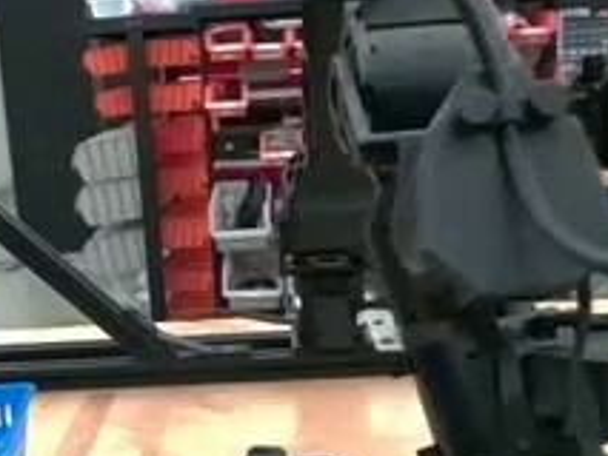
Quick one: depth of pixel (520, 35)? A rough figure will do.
About 2.1 metres from the camera.

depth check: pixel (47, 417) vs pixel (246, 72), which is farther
That would be pixel (246, 72).

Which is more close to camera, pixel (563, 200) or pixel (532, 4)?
I'd say pixel (563, 200).

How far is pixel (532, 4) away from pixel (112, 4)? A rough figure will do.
That's roughly 1.2 metres.

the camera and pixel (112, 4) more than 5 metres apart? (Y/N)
N.

